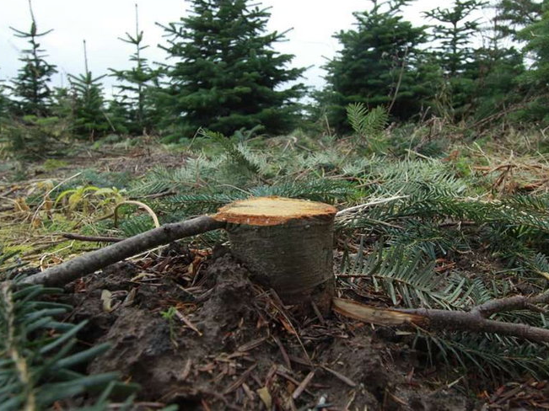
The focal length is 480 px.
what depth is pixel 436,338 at 520 millimetres
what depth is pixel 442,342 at 523 millimetres
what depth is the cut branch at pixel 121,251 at 497 millimetres
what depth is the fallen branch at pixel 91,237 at 630 millimetres
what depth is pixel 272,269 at 541 millimetres
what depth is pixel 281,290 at 547 millimetres
